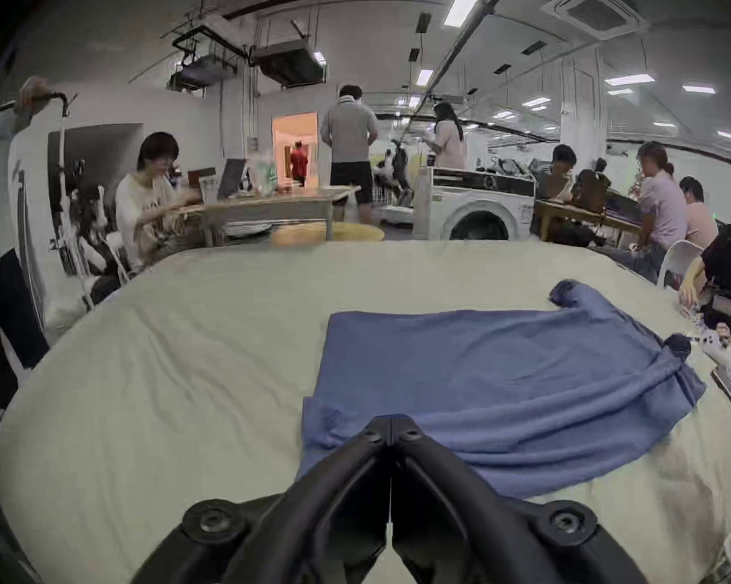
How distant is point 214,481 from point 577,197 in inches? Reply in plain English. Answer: distance from point 577,197 to point 214,481 is roughly 74.0 in
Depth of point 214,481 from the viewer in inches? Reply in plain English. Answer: Relative to the camera, point 214,481 sits at a depth of 6.6 in.
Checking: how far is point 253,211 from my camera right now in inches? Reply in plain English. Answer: The estimated depth of point 253,211 from the camera is 38.8 in.
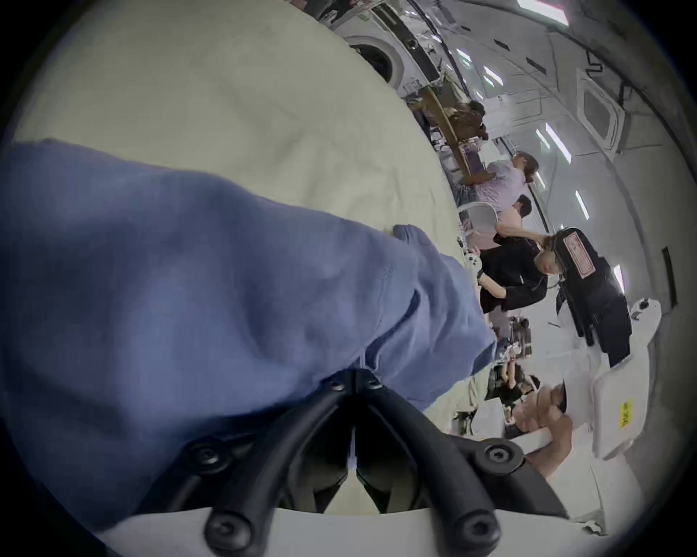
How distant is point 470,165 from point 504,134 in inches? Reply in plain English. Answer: distance from point 504,134 to point 470,165 is roughly 213.6 in
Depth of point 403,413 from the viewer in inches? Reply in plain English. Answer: Relative to the camera, point 403,413 sits at a depth of 2.7 in.
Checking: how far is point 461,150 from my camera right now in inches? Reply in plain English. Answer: The estimated depth of point 461,150 from the camera is 47.4 in.
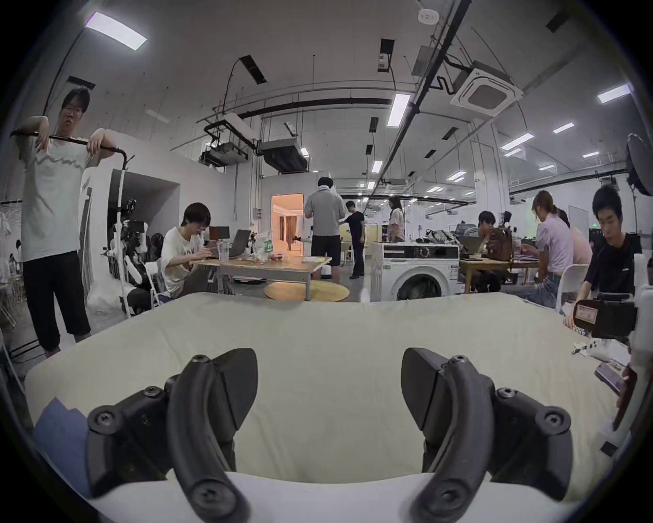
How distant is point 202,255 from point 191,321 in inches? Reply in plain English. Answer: distance from point 191,321 to point 202,255 is roughly 27.1 in
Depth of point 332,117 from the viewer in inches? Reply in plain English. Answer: Relative to the camera, point 332,117 sits at a depth of 215.0 in.
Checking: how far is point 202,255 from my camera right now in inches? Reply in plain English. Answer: The estimated depth of point 202,255 from the camera is 45.3 in.
